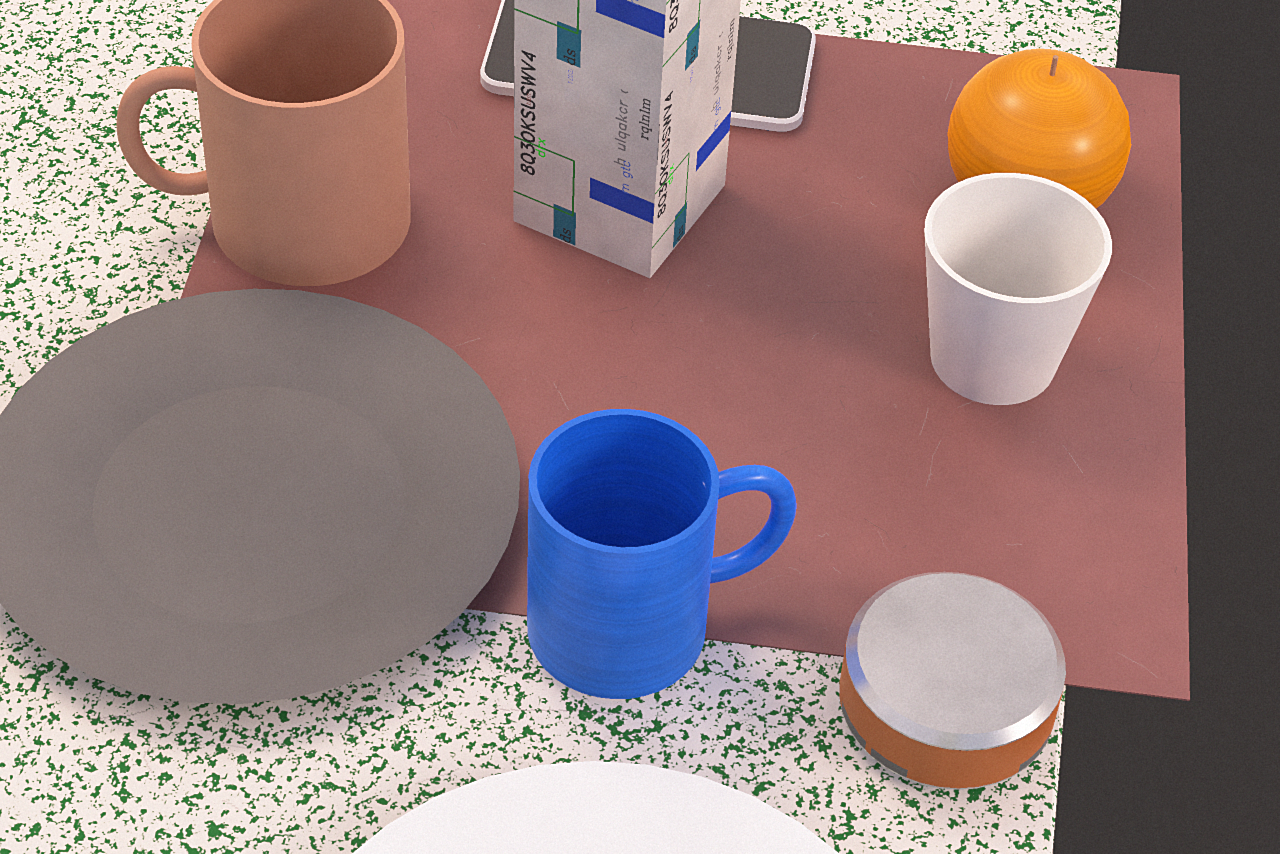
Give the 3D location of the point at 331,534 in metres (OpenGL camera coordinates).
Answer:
(-0.127, -0.044, -1.056)

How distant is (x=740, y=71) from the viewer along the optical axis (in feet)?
4.116

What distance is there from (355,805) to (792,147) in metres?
0.419

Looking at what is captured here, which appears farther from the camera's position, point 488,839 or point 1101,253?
point 1101,253

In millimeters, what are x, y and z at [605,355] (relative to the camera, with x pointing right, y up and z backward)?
(-15, 32, -1135)

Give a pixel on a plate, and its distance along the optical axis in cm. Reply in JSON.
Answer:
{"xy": [250, 496], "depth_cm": 106.8}

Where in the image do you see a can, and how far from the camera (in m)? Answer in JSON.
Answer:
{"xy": [951, 680], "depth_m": 0.980}

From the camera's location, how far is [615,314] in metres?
1.152

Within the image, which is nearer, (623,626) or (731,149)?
(623,626)

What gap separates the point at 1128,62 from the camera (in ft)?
8.976

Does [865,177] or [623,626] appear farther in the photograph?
[865,177]

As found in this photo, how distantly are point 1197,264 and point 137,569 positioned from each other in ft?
5.533

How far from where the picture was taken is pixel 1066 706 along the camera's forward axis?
2169 mm

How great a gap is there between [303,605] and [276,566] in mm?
23

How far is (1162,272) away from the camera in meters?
1.184

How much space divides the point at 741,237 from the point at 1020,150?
0.134 meters

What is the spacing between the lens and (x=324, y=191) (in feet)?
3.660

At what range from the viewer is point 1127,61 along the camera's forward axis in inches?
107.75

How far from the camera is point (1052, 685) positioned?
980mm
